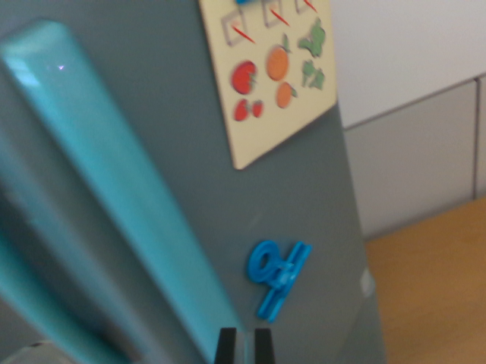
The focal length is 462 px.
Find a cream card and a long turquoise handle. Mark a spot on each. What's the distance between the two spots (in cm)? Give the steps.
Cream card: pixel (266, 75), depth ~ 22.1 cm
Long turquoise handle: pixel (114, 190), depth ~ 15.3 cm
Difference in the image plane ~ 7.5 cm
Depth difference = 22.1 - 15.3 = 6.8 cm
Total distance = sqrt(difference in the image plane**2 + depth difference**2) = sqrt(7.5**2 + 6.8**2) = 10.1 cm
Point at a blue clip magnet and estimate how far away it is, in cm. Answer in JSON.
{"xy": [277, 277], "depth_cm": 26.4}
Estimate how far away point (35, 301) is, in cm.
25.1
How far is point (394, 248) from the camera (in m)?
0.649
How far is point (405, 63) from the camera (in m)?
0.542
